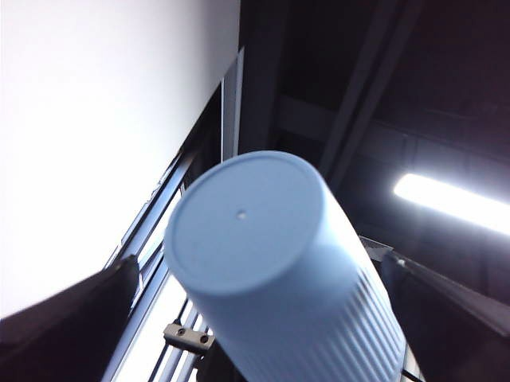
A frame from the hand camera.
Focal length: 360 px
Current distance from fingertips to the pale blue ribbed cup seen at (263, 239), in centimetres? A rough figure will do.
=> 3
